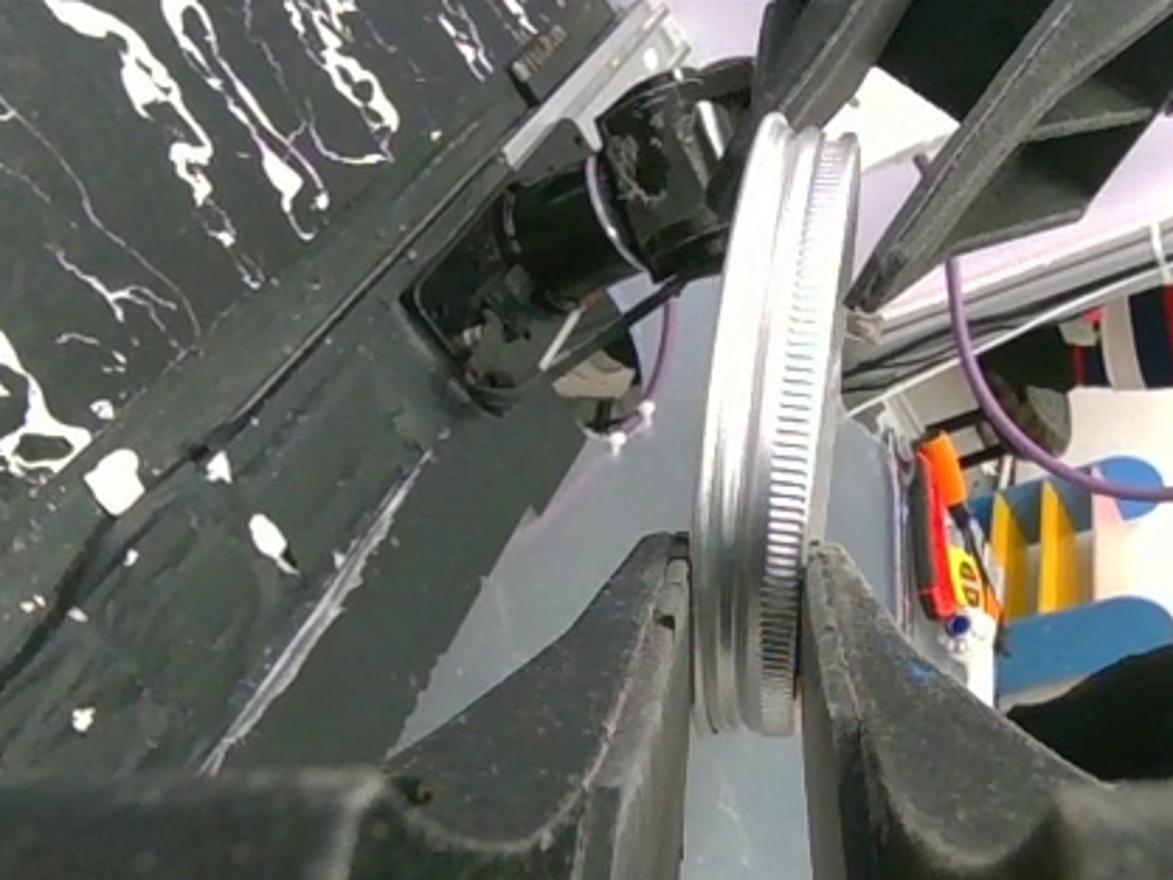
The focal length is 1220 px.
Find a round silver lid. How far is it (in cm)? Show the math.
Position in the image: (760, 451)
Endpoints: (735, 723), (803, 131)
Apparent size = √((803 − 735)² + (723 − 131)²) = 596 px
Physical size ≈ 6.9 cm
Depth = focal length × physical size ÷ apparent size = 1220 × 6.9 ÷ 596 = 14.1 cm
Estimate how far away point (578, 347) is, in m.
0.608
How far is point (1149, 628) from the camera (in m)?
2.646
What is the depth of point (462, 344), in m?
0.536
